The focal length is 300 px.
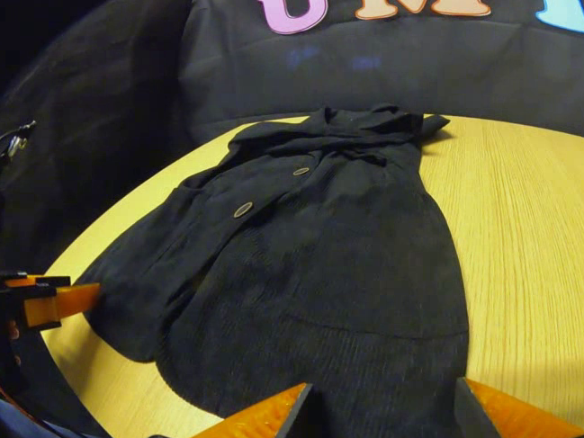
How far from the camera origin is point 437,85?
654mm

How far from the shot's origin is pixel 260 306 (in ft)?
0.617

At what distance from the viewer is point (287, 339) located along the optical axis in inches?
6.36

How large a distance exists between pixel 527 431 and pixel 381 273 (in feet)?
0.474

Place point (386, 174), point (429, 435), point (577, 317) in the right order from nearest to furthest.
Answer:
1. point (429, 435)
2. point (577, 317)
3. point (386, 174)

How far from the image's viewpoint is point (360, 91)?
790 millimetres

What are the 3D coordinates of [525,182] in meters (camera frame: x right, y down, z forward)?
(0.261, -0.068, 0.268)

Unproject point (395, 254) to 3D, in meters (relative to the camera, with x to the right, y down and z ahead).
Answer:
(0.074, 0.027, 0.202)

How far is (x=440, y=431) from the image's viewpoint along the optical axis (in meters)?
0.088

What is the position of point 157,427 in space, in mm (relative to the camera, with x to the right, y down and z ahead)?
(-101, 134, 129)

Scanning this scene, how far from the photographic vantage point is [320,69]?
0.812 metres

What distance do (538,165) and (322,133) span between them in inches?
12.16

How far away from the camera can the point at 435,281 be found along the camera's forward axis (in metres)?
0.171

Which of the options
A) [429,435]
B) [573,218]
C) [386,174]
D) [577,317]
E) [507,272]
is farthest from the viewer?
[386,174]

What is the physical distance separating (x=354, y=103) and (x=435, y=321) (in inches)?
32.56

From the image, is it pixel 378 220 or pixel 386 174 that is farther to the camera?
pixel 386 174

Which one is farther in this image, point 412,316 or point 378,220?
point 378,220

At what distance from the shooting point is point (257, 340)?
16.7cm

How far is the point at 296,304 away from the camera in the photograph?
0.182m

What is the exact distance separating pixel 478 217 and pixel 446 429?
0.205m

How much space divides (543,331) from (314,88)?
0.928m

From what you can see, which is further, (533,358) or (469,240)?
(469,240)

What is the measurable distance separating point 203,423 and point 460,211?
0.275 metres
